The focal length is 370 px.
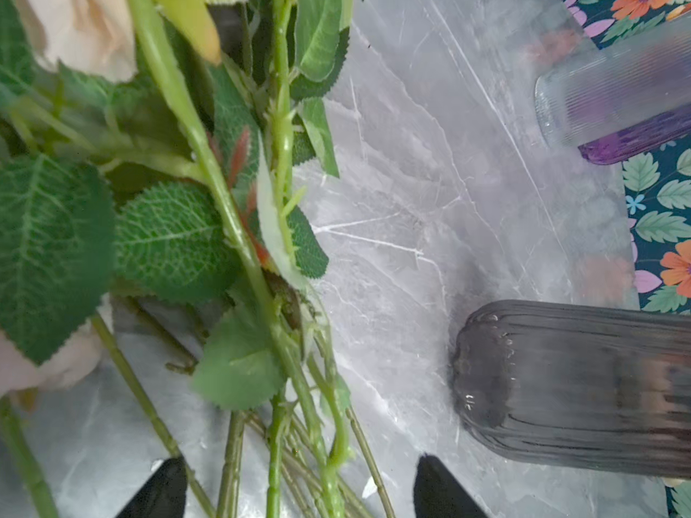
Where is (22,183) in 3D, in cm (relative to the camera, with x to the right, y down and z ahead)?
(-6.6, -1.4, 6.8)

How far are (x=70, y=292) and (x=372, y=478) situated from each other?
188mm

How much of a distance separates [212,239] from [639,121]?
0.50 metres

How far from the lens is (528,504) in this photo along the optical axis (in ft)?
1.04

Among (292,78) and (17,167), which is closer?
(17,167)

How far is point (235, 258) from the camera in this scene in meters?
0.10

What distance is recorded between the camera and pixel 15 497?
101 mm

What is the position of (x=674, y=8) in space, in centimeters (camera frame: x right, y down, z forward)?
(51.7, -37.0, 65.9)

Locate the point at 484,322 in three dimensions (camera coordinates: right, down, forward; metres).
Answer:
(0.098, 0.043, 0.274)

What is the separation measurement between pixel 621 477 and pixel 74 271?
0.61 meters

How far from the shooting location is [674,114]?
1.492 ft

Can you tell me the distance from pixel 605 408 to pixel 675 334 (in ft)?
0.17

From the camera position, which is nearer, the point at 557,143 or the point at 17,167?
the point at 17,167

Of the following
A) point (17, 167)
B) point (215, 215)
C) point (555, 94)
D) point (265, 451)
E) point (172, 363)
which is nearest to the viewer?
point (17, 167)

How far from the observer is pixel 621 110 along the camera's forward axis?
41.2cm

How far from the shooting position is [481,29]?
378 millimetres

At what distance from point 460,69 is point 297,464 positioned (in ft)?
1.06

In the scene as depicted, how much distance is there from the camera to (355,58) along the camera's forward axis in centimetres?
24.2

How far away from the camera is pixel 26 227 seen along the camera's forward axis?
0.07m

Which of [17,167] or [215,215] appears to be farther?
[215,215]

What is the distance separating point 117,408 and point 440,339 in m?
0.20

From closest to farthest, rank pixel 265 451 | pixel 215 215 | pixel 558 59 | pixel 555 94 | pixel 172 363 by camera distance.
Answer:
pixel 215 215 → pixel 172 363 → pixel 265 451 → pixel 555 94 → pixel 558 59

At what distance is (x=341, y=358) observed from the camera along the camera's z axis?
20.0 centimetres
